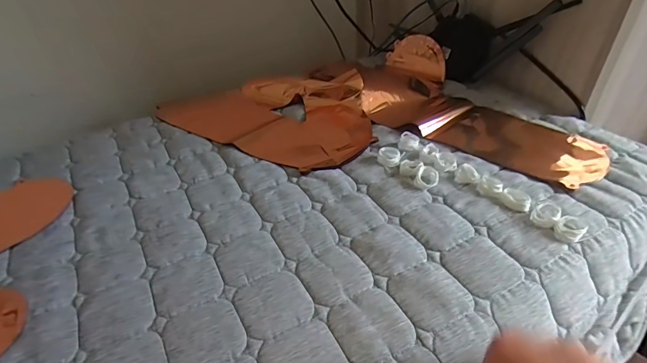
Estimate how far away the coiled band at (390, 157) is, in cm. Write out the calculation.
Endpoints: (376, 156), (401, 156)
Actual size ≈ 3.4 cm
Size in the image = 401 - 376 = 25 px
Focal length ≈ 370 px
Depth = focal length · actual size / size in the image = 370 · 3.4 / 25 = 50.3 cm
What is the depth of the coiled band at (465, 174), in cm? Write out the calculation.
Endpoints: (454, 175), (480, 175)
Actual size ≈ 3.2 cm
Size in the image = 480 - 454 = 26 px
Depth = focal length · actual size / size in the image = 370 · 3.2 / 26 = 45.5 cm
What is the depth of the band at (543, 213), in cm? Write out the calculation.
Endpoints: (529, 215), (561, 215)
Actual size ≈ 3.5 cm
Size in the image = 561 - 529 = 32 px
Depth = focal length · actual size / size in the image = 370 · 3.5 / 32 = 40.5 cm
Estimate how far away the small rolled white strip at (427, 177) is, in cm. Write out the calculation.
Endpoints: (412, 180), (439, 180)
Actual size ≈ 3.3 cm
Size in the image = 439 - 412 = 27 px
Depth = focal length · actual size / size in the image = 370 · 3.3 / 27 = 45.2 cm
